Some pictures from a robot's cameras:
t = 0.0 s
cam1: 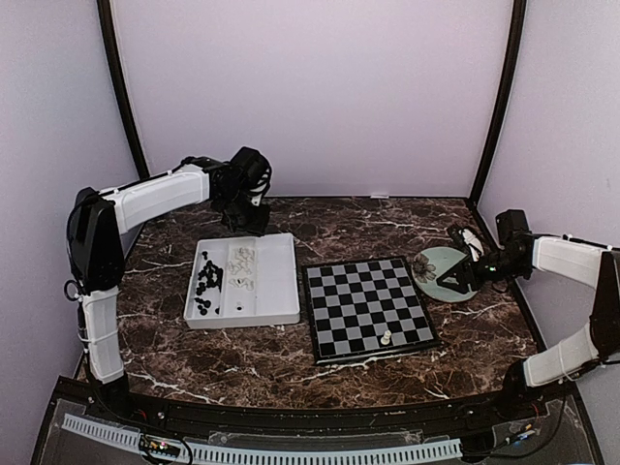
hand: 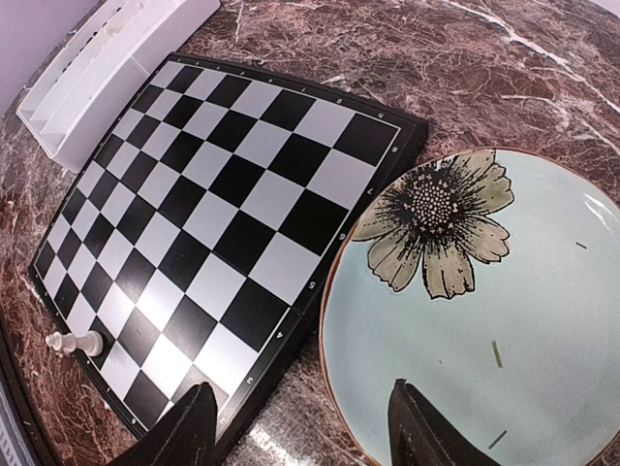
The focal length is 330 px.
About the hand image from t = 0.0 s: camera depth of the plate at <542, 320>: 14.4 cm.
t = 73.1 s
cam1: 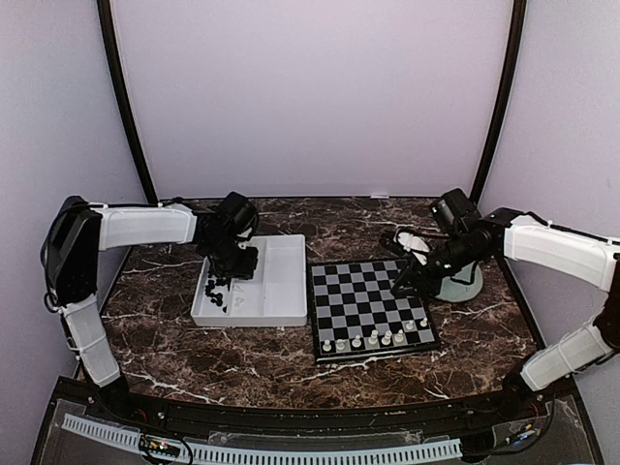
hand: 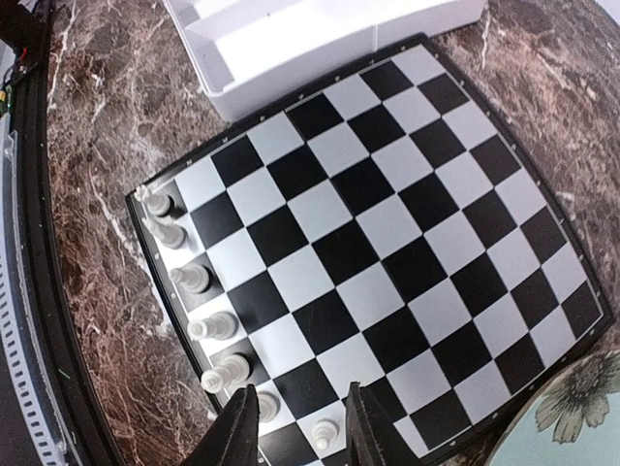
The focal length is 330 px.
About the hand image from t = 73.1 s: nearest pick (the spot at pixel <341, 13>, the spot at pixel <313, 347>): The spot at pixel <313, 347>.
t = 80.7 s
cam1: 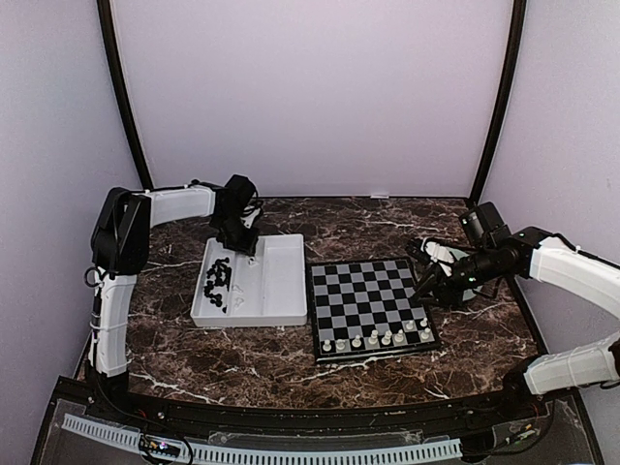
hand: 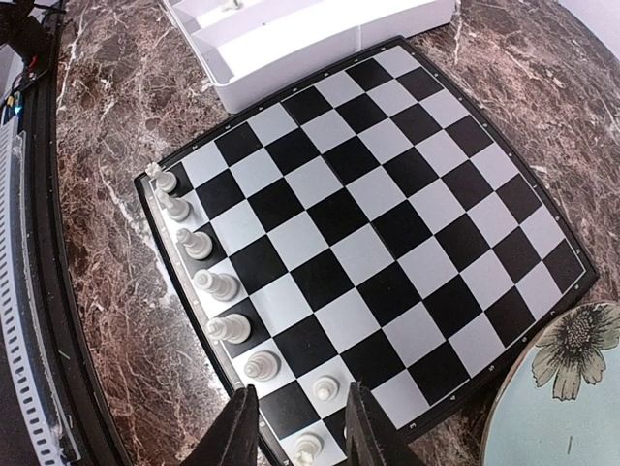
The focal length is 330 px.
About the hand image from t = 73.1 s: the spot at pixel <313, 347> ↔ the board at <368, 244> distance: 7.2 cm.
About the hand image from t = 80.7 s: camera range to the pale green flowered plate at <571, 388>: 17.4 cm.
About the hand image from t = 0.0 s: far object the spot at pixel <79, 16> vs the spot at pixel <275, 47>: The spot at pixel <79, 16>.
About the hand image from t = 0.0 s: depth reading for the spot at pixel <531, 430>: 12.5 cm.
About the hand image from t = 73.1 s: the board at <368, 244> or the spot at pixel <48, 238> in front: The board at <368, 244>.
